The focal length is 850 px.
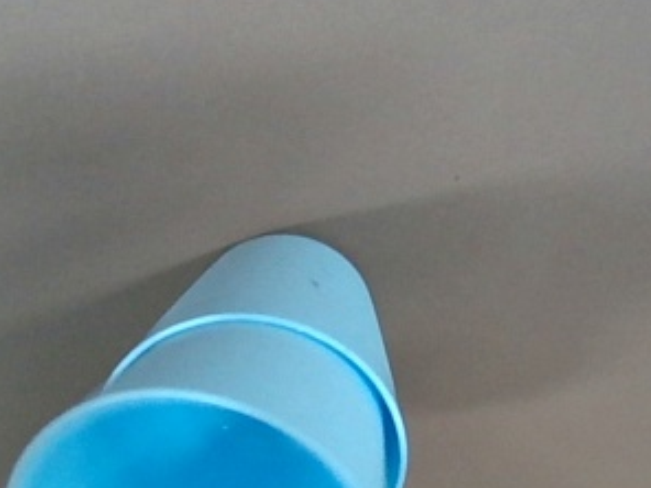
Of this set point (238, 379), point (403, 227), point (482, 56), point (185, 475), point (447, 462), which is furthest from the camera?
point (447, 462)

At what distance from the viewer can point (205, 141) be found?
0.261m

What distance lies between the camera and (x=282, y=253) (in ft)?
0.794

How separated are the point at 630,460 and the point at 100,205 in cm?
19.8

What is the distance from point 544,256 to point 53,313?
6.30 inches

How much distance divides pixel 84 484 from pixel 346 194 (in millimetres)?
128

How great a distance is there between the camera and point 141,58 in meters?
0.253

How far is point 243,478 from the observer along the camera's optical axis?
0.190 m

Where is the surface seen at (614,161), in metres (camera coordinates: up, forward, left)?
(0.025, 0.253, -0.087)

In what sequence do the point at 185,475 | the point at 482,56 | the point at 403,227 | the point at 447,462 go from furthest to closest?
the point at 447,462
the point at 403,227
the point at 482,56
the point at 185,475

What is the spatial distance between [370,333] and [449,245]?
0.056 meters

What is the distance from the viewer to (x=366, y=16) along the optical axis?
0.244 meters

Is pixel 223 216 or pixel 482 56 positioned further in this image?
pixel 223 216

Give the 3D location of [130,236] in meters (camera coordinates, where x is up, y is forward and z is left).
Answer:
(0.002, 0.273, 0.061)

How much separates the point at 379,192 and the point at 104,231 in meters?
0.088

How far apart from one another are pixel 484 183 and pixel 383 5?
0.061 m

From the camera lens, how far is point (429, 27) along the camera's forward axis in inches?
9.58

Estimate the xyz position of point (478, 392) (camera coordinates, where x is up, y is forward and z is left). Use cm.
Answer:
(-5.0, 28.4, -5.2)

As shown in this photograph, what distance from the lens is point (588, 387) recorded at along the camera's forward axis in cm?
28.0

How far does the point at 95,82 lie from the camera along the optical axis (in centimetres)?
25.7

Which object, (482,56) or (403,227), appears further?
(403,227)

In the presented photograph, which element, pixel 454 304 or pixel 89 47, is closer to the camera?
pixel 89 47

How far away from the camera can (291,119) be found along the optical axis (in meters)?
0.256
